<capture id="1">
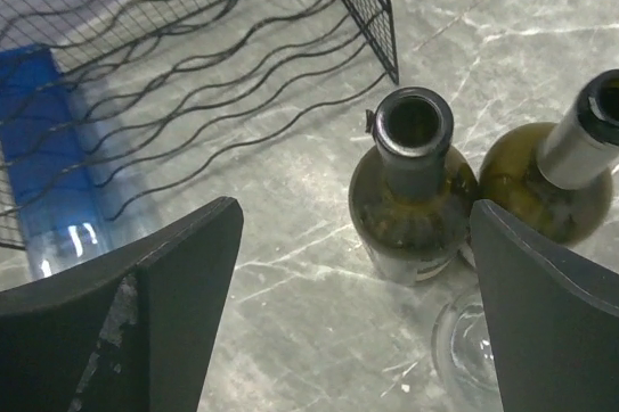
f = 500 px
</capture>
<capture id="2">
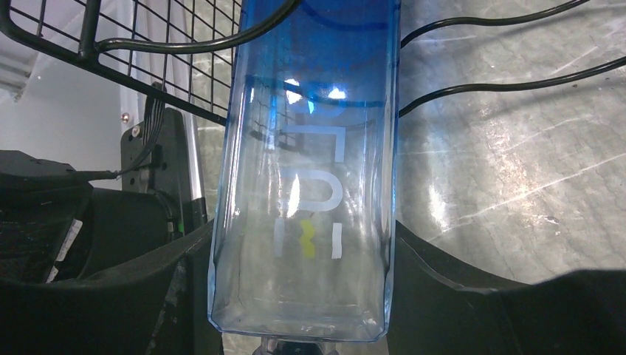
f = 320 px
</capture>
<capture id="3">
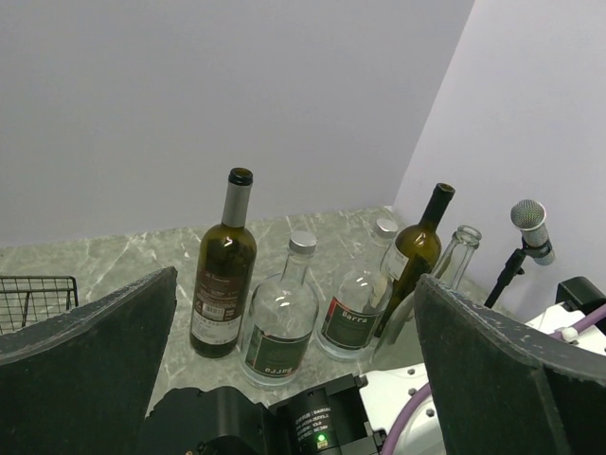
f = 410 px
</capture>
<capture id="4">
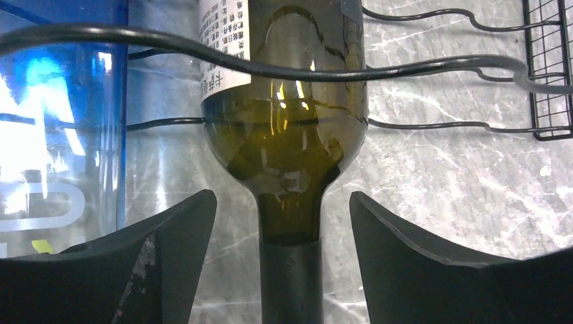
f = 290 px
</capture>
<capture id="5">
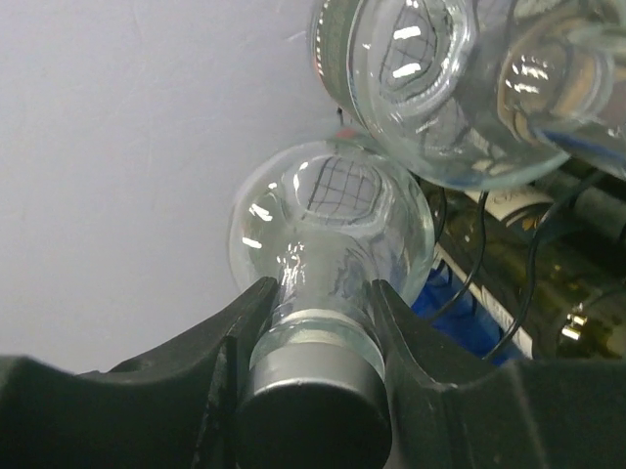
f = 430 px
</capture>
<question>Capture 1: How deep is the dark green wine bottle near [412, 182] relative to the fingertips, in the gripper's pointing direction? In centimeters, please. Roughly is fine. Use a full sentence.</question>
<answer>Only counting the approach direction, the dark green wine bottle near [412, 182] is forward of the fingertip plane by 4 cm.</answer>
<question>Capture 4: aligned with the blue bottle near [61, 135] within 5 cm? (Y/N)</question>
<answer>N</answer>
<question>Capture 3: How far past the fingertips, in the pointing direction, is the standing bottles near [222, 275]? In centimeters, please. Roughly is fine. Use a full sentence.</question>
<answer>The approach-axis offset between the TCP and the standing bottles near [222, 275] is 20 cm.</answer>
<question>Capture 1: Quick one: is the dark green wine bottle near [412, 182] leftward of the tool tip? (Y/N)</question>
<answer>N</answer>
